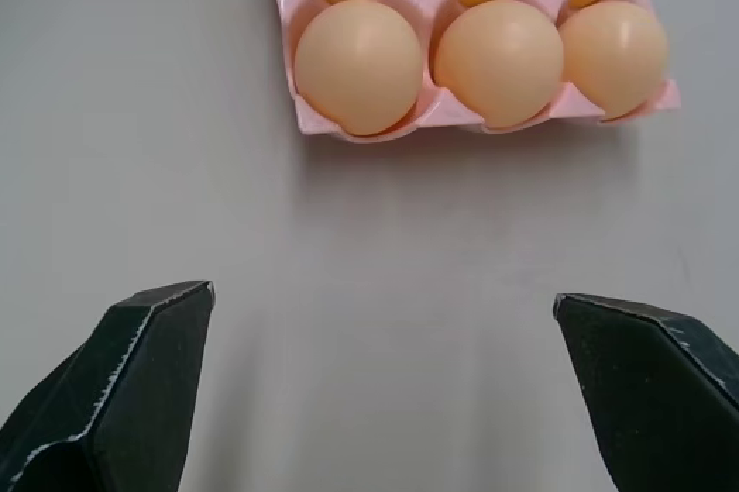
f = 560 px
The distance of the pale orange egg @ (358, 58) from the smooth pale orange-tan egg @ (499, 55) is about 4 cm.
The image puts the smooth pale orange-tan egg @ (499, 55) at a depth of 17 cm.
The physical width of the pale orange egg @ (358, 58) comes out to 4 cm.
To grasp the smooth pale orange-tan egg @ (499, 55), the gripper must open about 4 cm.
